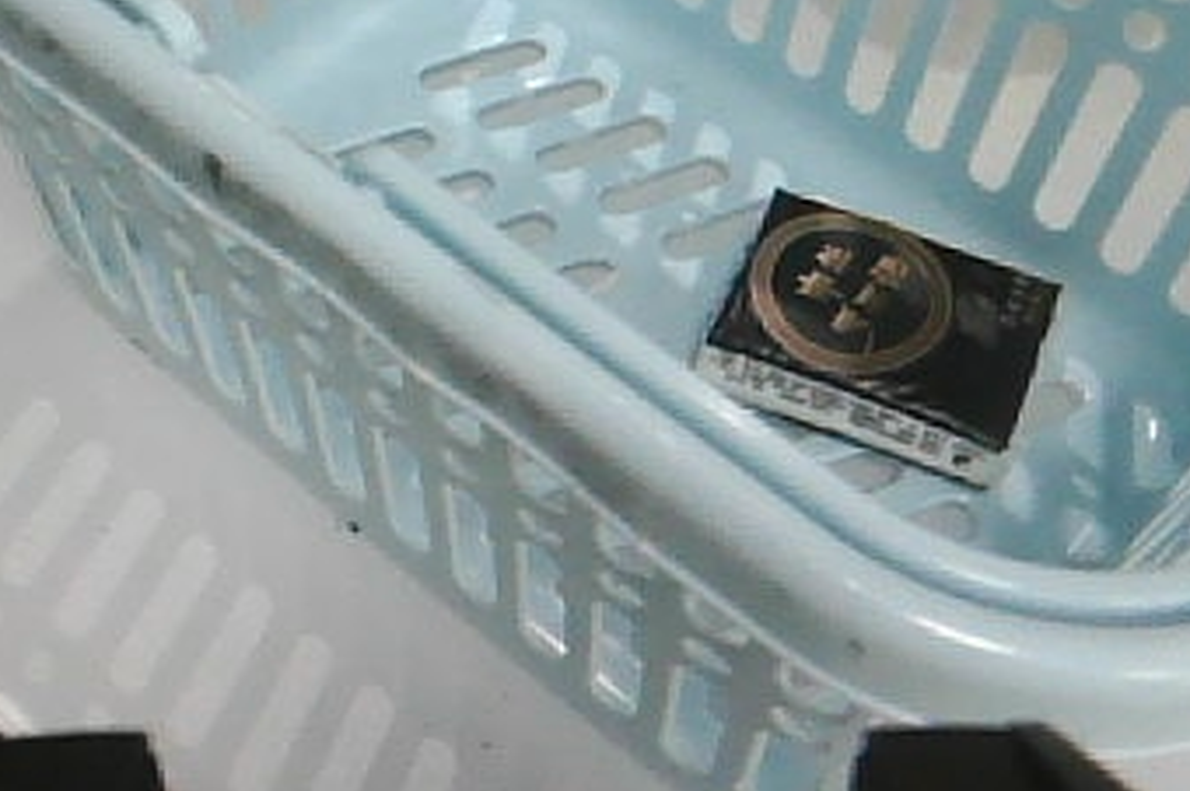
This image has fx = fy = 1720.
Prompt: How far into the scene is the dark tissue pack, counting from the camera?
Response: 406 mm

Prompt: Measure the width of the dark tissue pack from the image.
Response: 72 mm

